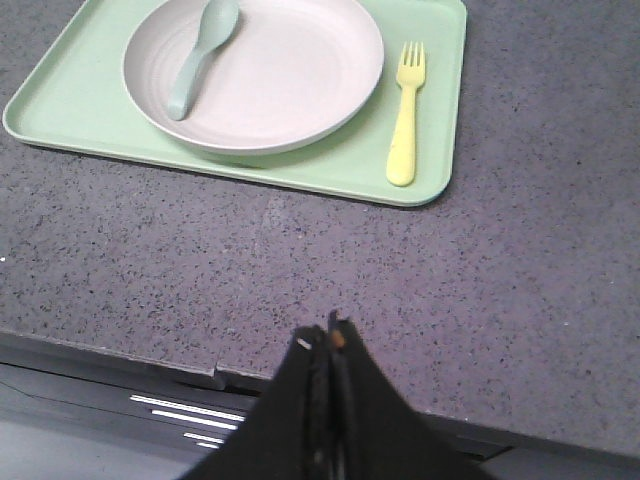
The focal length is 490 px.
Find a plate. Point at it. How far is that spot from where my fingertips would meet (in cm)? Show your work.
Where the fingertips would meet: at (329, 363), depth ≈ 11.7 cm
Plate: at (298, 67), depth ≈ 45.6 cm
Forward = object depth - fingertip depth = 45.6 - 11.7 = 33.9 cm
Right of the fingertips ≈ -2.0 cm
Down from the fingertips ≈ -18.0 cm
Total distance = √(forward² + right² + down²) = √(33.9² + (-2.0)² + (-18.0)²) = 38.4 cm
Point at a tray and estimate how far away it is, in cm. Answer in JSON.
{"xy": [72, 105], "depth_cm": 43.5}
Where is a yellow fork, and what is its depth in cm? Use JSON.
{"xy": [412, 67], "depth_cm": 45.0}
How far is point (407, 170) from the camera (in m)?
0.382
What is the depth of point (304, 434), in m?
0.072
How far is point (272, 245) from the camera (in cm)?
36.2
